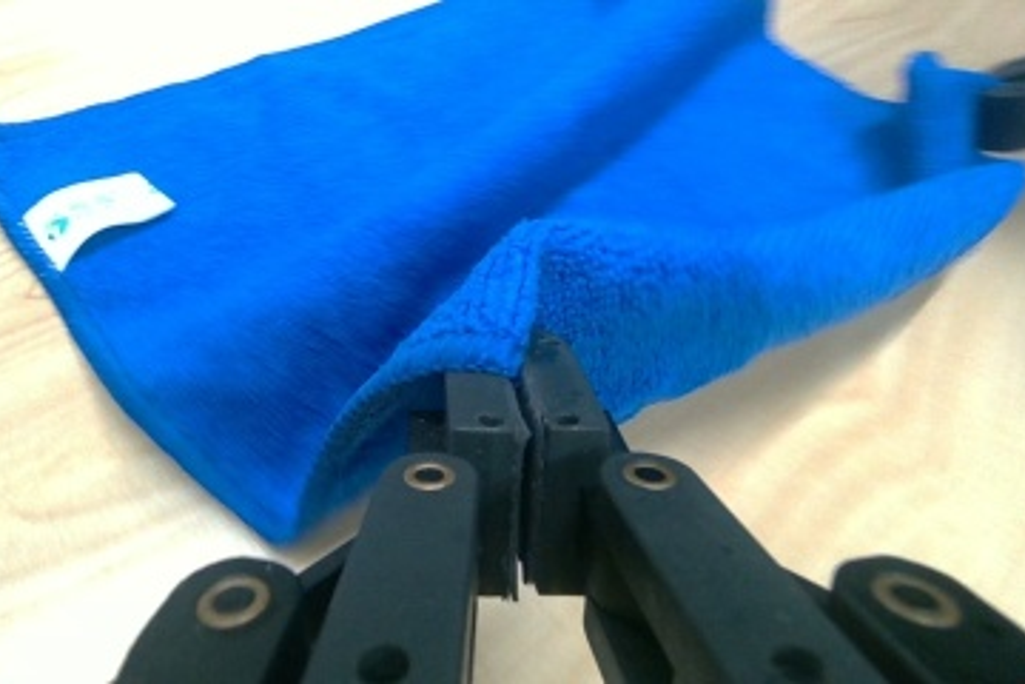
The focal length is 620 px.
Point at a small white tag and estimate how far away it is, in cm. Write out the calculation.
Location: (106, 203)
Endpoints: (37, 241), (147, 181)
Size in the image = √((147 − 37)² + (241 − 181)²) = 125 px
Real size ≈ 3.4 cm
Distance = focal length × real size / size in the image = 620 × 3.4 / 125 = 16.9 cm
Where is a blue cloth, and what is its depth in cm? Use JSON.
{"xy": [482, 172], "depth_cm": 18.7}
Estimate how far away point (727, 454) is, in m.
0.16
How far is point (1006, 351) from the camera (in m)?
0.20
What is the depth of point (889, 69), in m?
0.28
